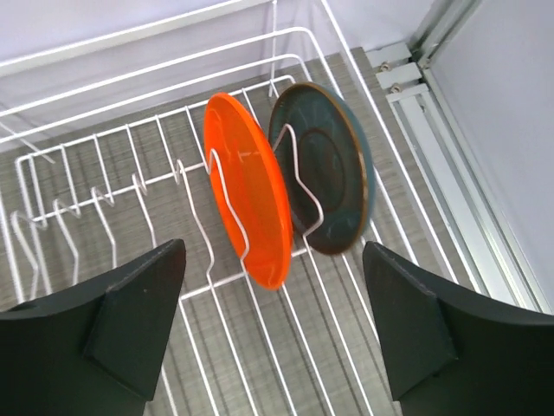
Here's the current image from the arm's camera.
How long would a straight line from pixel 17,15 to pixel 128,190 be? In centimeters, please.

roughly 15.9cm

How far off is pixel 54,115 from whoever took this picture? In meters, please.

roughly 0.307m

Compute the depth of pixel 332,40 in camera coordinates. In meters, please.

roughly 0.355m

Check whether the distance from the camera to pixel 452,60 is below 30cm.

no

